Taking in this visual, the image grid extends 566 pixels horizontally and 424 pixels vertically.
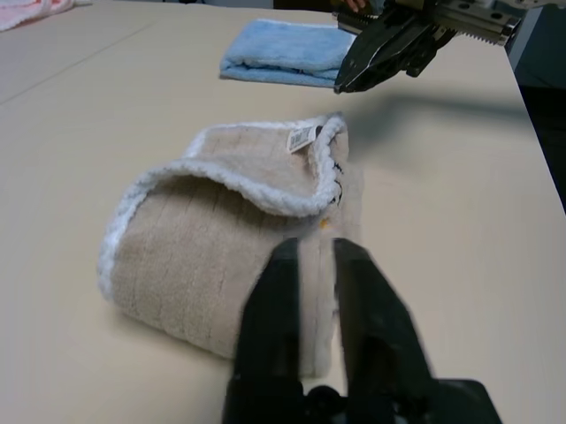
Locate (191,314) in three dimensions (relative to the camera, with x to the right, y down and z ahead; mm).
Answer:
(-42, 46, 160)

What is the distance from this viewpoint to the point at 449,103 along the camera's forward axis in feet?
1.19

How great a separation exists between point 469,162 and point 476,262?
0.366ft

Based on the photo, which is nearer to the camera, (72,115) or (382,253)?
(382,253)

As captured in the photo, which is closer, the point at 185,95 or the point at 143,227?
the point at 143,227

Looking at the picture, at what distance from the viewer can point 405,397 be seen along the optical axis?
62mm

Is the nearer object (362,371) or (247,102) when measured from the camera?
(362,371)

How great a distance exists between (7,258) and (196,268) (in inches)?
6.00

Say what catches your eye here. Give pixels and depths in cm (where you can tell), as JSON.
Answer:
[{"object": "light blue folded towel", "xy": [283, 61], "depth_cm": 40.6}, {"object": "small white tag", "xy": [302, 137]}]

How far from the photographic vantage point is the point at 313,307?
0.475 ft

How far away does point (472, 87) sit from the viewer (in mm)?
389

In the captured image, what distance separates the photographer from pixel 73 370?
0.17m

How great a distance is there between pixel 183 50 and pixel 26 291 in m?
0.40

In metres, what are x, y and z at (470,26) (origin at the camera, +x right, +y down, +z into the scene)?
(0.132, -0.134, 0.241)

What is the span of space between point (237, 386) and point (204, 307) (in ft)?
0.33

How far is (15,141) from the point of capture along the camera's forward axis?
32.5 centimetres

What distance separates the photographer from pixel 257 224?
0.503 ft

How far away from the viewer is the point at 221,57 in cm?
46.7
